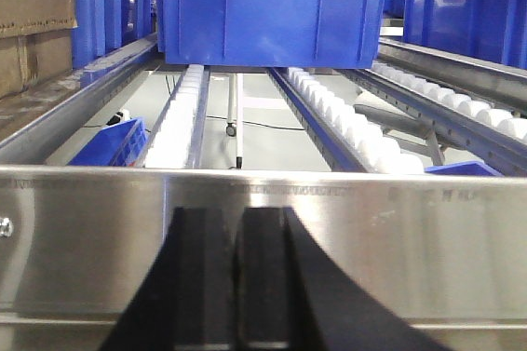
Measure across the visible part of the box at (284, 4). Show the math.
True span ≈ 33.6 cm
Edges: (157, 0), (381, 8)
Apparent span = √((381 - 157)² + (8 - 0)²) = 224 px
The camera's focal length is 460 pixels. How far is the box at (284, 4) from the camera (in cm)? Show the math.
Depth = focal length · true span / apparent span = 460 · 33.6 / 224 = 69.0 cm
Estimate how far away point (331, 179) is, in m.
0.208
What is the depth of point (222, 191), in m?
0.210
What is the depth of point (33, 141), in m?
0.319
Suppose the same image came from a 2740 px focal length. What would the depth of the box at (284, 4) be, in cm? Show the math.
Depth = focal length · true span / apparent span = 2740 · 33.6 / 224 = 411.0 cm
